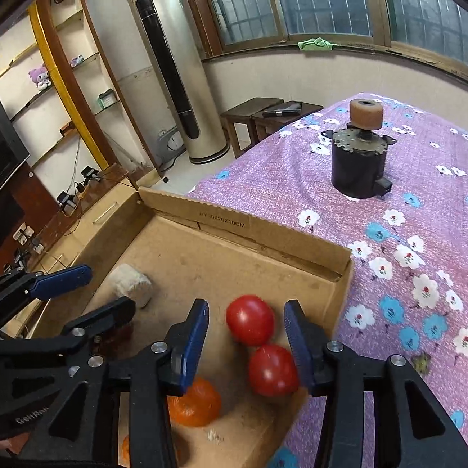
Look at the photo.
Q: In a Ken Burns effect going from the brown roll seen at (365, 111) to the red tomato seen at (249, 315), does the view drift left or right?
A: left
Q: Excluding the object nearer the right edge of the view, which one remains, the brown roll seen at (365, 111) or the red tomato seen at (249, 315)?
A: the red tomato
